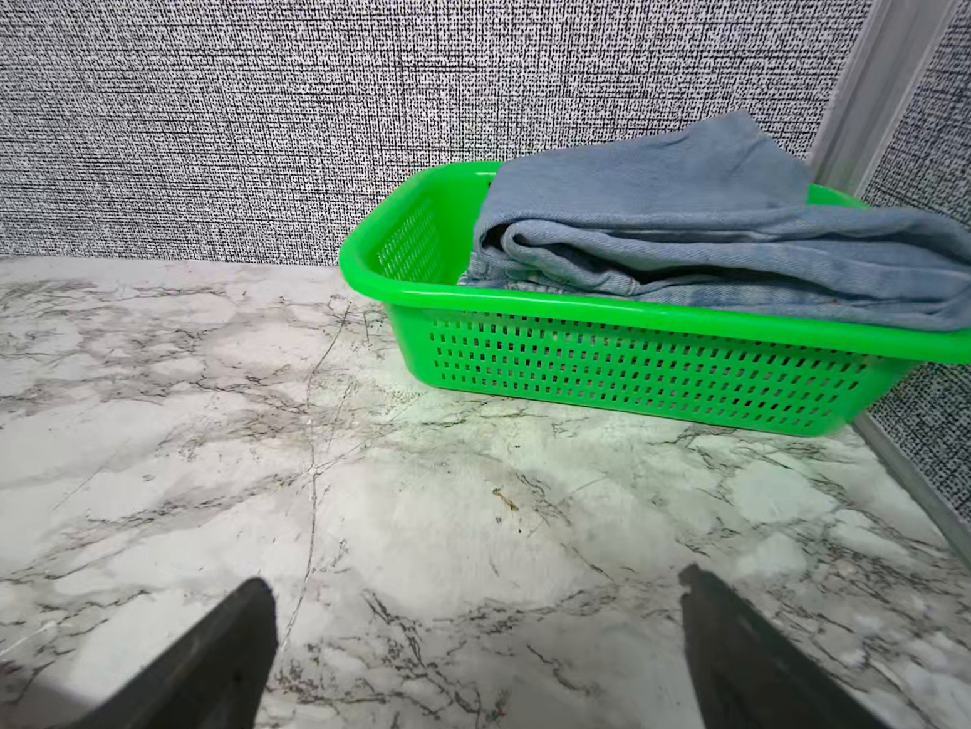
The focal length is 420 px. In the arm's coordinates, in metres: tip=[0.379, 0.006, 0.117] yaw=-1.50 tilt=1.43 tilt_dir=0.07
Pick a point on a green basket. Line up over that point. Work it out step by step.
Green basket: pixel (606, 364)
Where the gripper would land: below the picture
Offset right in the picture ≈ 0.077 m
Offset up in the picture ≈ 0.164 m
Picture right, in the arm's axes = (cos(yaw), sin(yaw)) = (cos(-1.50), sin(-1.50)) = (0.071, -0.997)
Picture up, in the arm's axes = (-sin(yaw), cos(yaw)) = (0.997, 0.071)
Move = offset right × picture right + offset up × picture up = 0.077 × (0.071, -0.997) + 0.164 × (0.997, 0.071) = (0.169, -0.065) m
Target = tip + move = (0.379, 0.006) + (0.169, -0.065) = (0.548, -0.059) m
Distance to move = √(0.169² + (-0.065)²) = 0.181 m
Lined up to begin with (within 0.02 m)? 0.181 ≥ 0.02, so no
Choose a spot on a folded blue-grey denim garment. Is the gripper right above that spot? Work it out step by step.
Folded blue-grey denim garment: pixel (736, 228)
Where the gripper would land: below the picture
Offset right in the picture ≈ 0.124 m
Offset up in the picture ≈ 0.155 m
Picture right, in the arm's axes = (cos(yaw), sin(yaw)) = (cos(-1.50), sin(-1.50)) = (0.071, -0.997)
Picture up, in the arm's axes = (-sin(yaw), cos(yaw)) = (0.997, 0.071)
Move = offset right × picture right + offset up × picture up = 0.124 × (0.071, -0.997) + 0.155 × (0.997, 0.071) = (0.163, -0.113) m
Target = tip + move = (0.379, 0.006) + (0.163, -0.113) = (0.542, -0.107) m
Distance to move = √(0.163² + (-0.113)²) = 0.198 m
Lined up (within 0.02 m)? 0.198 ≥ 0.02, so no
